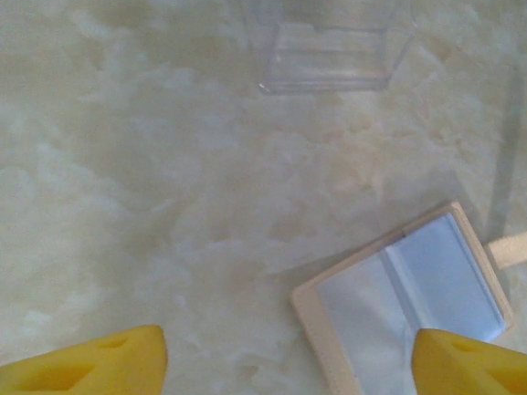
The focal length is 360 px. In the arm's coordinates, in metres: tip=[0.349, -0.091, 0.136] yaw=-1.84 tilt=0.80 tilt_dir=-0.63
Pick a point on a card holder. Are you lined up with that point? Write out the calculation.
Card holder: pixel (411, 299)
Spot straight below the gripper: (215, 330)
Offset right in the image ≈ 0.128 m
Offset up in the image ≈ 0.020 m
Image right, in the arm's axes = (cos(yaw), sin(yaw)) = (cos(-1.84), sin(-1.84)) = (-0.266, -0.964)
Image up, in the arm's axes = (-sin(yaw), cos(yaw)) = (0.964, -0.266)
Move = offset right × image right + offset up × image up = 0.128 × (-0.266, -0.964) + 0.020 × (0.964, -0.266) = (-0.015, -0.129) m
New position = tip + move = (0.349, -0.091) + (-0.015, -0.129) = (0.334, -0.220) m
Length of the move = √((-0.015)² + (-0.129)²) = 0.130 m
Lined up (within 0.02 m)? 0.130 ≥ 0.02, so no
